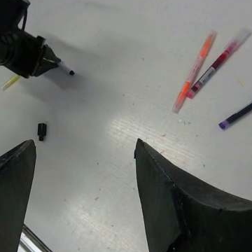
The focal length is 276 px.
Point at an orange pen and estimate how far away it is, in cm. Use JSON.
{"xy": [193, 73], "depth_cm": 44.0}
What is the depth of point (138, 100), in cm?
47.0
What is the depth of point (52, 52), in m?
0.517
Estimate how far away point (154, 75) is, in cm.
47.5
